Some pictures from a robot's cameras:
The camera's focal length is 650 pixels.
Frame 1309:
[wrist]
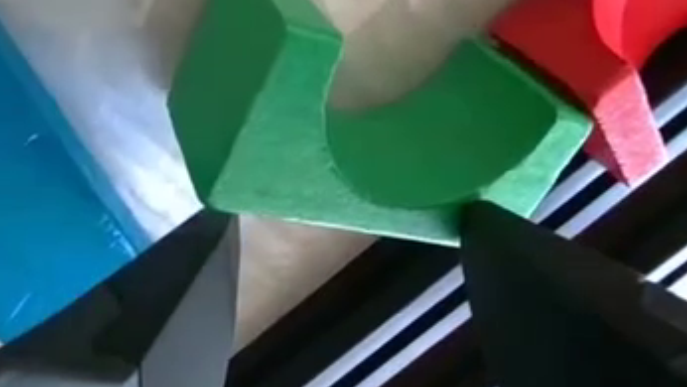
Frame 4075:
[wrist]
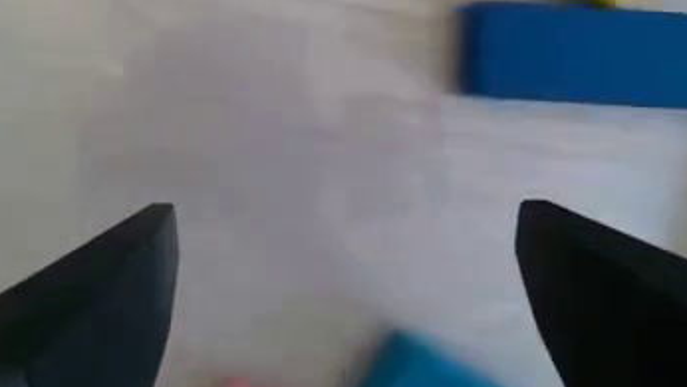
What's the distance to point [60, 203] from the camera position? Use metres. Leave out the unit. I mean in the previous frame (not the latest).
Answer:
0.094
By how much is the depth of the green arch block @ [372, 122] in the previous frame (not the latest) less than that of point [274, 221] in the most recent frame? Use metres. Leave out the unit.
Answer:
0.057
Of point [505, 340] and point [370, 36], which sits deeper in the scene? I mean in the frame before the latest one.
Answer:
point [370, 36]
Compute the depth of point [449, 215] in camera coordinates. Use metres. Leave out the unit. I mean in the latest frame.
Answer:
0.184
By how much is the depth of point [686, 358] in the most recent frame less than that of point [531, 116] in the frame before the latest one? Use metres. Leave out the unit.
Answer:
0.035
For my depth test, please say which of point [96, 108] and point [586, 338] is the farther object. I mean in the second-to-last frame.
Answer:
point [96, 108]
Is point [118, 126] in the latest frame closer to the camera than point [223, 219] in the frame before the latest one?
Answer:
Nope
